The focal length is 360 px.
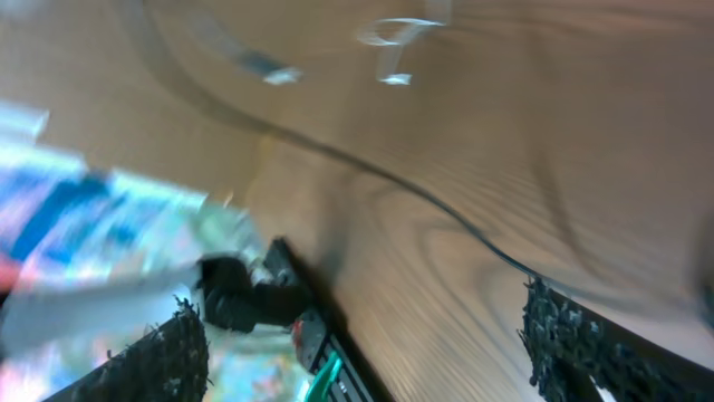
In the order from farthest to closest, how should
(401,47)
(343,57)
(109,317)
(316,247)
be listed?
(343,57)
(316,247)
(401,47)
(109,317)

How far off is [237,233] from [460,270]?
0.837 m

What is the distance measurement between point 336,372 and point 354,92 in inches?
17.87

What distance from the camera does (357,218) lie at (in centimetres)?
52.0

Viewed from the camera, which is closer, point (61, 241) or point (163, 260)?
point (61, 241)

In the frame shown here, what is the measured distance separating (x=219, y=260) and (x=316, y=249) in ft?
0.558

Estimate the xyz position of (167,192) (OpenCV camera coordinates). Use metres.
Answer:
(-0.483, -0.018, 0.939)

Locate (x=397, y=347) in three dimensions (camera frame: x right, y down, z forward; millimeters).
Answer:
(47, 157, 384)

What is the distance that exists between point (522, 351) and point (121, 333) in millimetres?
451

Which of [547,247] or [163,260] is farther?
[163,260]

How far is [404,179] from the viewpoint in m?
0.454

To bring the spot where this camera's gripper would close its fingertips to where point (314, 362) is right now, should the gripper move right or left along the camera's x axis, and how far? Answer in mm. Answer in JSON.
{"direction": "left", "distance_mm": 50}

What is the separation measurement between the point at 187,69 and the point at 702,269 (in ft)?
3.139

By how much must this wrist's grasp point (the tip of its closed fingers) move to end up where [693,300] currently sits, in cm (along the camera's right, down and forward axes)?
(19.2, 2.2, 10.8)

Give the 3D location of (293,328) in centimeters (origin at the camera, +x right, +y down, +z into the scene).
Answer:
(-8.3, 18.0, 50.5)

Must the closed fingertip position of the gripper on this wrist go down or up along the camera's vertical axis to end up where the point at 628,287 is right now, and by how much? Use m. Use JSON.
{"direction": "down", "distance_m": 0.021}

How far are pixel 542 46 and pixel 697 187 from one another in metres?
0.184

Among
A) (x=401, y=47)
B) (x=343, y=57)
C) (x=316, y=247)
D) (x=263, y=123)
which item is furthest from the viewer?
(x=263, y=123)

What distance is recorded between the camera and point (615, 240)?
0.796 feet

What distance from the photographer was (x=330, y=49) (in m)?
0.809

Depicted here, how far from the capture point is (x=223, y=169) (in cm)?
97.9

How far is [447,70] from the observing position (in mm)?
442

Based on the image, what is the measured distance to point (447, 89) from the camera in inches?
17.01

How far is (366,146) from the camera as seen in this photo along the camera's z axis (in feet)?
1.820

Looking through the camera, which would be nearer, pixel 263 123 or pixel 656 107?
pixel 656 107

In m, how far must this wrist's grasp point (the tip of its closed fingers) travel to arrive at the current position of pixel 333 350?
0.378

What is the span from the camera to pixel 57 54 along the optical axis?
2.463 ft
